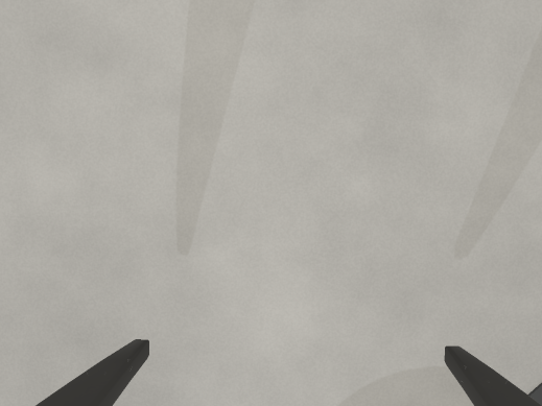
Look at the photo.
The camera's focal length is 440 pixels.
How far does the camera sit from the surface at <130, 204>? 14.8cm
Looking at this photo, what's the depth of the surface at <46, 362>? 15.8cm
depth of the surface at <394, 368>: 15.1cm
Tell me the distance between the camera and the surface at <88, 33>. 14.1cm
